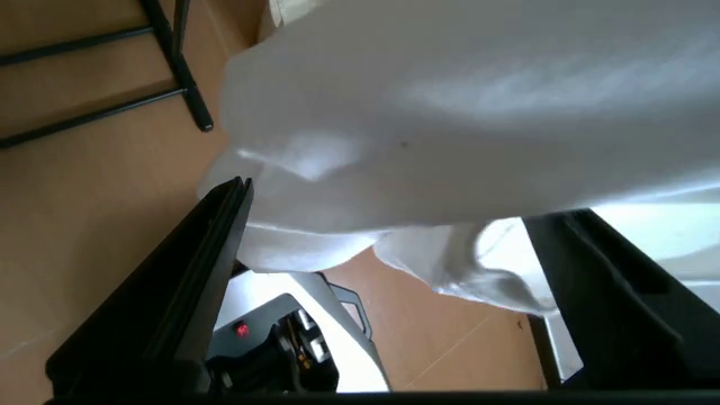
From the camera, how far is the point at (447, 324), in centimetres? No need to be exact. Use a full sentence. The camera is separated from the point at (447, 324) by 155 centimetres.
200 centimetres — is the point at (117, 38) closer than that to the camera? Yes.
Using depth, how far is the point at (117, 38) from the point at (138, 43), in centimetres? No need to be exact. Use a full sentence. The actual distance between the point at (117, 38) and the point at (138, 43) is close to 5 centimetres.
